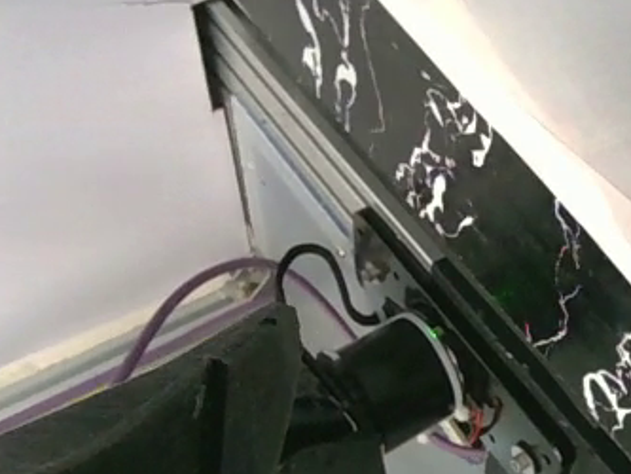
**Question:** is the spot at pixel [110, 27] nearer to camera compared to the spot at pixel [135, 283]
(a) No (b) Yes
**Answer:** b

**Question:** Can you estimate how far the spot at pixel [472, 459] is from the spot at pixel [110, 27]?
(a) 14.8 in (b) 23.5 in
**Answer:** a

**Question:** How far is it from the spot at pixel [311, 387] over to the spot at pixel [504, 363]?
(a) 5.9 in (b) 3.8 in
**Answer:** b

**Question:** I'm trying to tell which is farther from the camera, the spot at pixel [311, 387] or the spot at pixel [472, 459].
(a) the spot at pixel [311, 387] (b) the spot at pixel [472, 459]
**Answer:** b

